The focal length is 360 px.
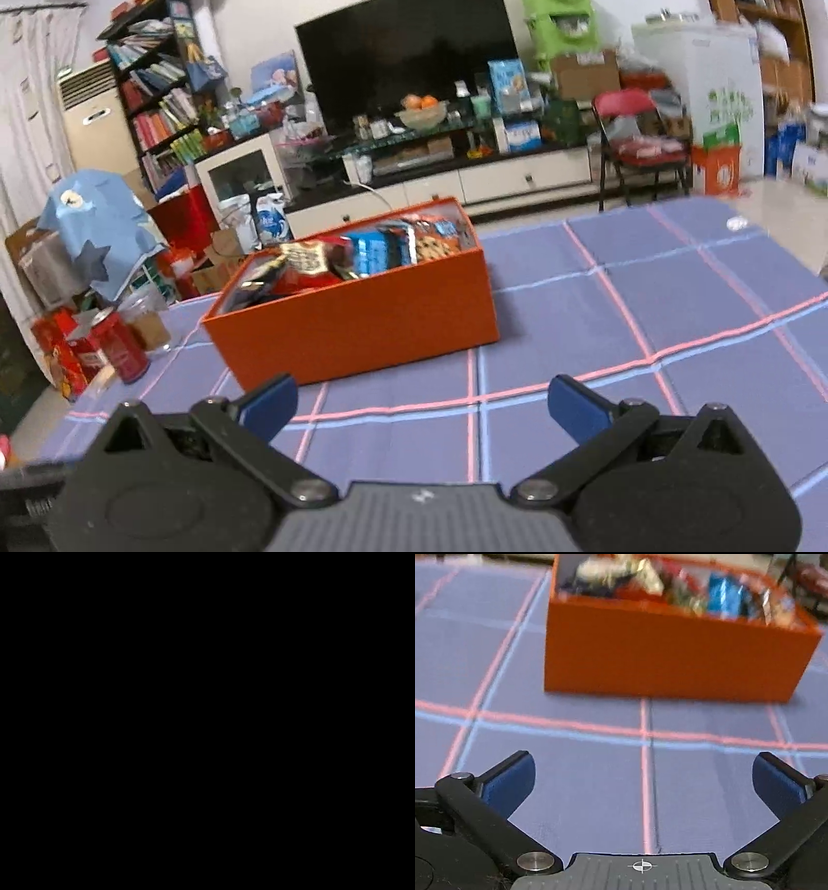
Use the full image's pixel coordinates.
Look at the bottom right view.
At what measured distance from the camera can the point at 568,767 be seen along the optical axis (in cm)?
29.9

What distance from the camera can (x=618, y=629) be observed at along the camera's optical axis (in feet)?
1.034

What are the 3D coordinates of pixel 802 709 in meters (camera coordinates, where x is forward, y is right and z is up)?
(0.410, 0.222, 0.010)

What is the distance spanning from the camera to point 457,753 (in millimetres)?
285

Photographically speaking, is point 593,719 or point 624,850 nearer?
point 624,850

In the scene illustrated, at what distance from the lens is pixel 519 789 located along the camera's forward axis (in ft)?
0.411

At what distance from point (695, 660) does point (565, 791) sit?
17.5cm

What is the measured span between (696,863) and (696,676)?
311 mm

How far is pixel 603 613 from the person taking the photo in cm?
30.2

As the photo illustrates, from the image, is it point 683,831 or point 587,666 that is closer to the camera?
point 683,831

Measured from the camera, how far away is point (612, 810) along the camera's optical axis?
27.6 centimetres

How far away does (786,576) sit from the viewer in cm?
141.2

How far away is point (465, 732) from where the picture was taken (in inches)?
11.93

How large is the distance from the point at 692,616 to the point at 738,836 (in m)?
0.194

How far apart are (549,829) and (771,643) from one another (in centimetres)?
27.0

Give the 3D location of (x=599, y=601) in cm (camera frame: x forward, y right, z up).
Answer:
(29.9, -1.9, 10.1)

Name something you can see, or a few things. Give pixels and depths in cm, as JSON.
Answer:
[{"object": "orange box", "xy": [673, 654], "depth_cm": 33.9}]

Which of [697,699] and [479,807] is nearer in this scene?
[479,807]
